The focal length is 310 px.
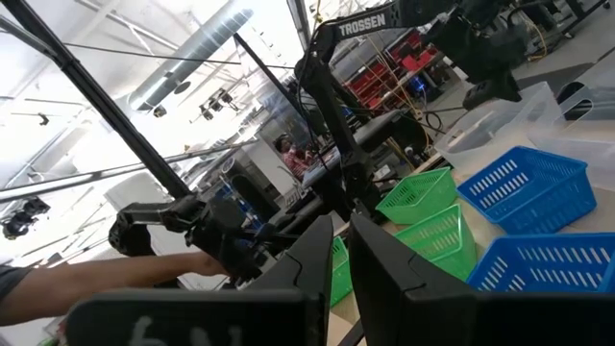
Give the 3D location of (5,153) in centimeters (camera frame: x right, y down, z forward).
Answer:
(-283.4, -20.7, 287.2)

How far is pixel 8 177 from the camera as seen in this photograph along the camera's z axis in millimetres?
3117

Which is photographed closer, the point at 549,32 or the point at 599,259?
the point at 599,259

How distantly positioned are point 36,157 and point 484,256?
4.194 metres

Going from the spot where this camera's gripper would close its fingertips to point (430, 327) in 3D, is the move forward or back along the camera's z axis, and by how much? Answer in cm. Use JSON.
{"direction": "back", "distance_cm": 5.9}

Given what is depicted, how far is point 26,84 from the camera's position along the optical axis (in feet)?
8.234

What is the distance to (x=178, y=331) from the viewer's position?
0.034 metres

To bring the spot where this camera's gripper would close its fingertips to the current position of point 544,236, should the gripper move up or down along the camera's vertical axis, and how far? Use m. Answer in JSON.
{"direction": "down", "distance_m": 0.039}

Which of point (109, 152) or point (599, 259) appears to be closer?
point (599, 259)

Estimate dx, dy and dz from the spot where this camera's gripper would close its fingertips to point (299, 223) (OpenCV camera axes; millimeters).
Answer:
(-56, 180, 1188)

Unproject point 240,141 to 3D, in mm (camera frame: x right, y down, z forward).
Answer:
(-958, -464, 4299)

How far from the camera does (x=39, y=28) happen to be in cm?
69.3

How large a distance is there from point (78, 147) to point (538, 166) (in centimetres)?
417.9

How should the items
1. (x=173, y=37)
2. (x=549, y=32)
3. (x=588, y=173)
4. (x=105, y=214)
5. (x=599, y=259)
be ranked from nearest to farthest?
1. (x=599, y=259)
2. (x=588, y=173)
3. (x=173, y=37)
4. (x=105, y=214)
5. (x=549, y=32)

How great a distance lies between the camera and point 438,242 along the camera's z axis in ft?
1.634

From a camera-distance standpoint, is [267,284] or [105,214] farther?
[105,214]

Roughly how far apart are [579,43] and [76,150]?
19.499ft

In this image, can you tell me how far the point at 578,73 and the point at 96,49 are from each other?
4.514 m

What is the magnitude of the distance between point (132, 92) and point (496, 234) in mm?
3879

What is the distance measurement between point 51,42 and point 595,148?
104.5 centimetres

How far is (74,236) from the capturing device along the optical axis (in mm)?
3757

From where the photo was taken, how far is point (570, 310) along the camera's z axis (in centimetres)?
3.3

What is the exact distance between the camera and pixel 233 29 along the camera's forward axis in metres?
3.245

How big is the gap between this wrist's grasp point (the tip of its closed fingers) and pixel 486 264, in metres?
0.288

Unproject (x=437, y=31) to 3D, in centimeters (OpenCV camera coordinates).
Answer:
(22.1, -25.1, 53.9)

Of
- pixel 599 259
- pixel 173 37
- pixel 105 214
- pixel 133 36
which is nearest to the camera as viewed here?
pixel 599 259

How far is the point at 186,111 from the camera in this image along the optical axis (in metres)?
4.079
